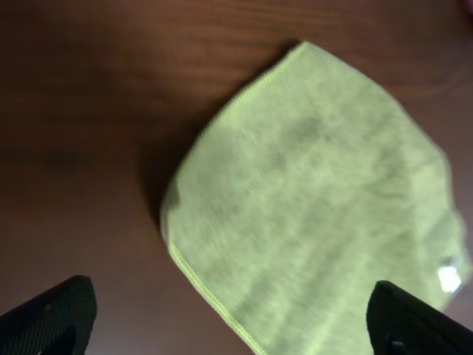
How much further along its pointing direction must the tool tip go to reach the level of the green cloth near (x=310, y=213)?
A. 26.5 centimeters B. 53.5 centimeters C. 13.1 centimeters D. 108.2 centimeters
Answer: C
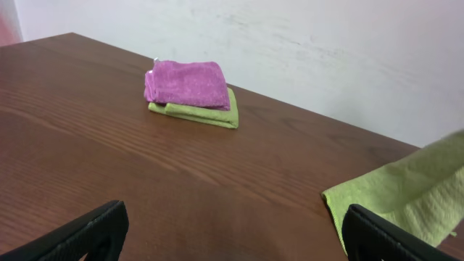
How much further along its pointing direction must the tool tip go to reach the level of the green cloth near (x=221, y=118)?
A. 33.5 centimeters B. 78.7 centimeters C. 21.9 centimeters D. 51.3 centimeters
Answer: A
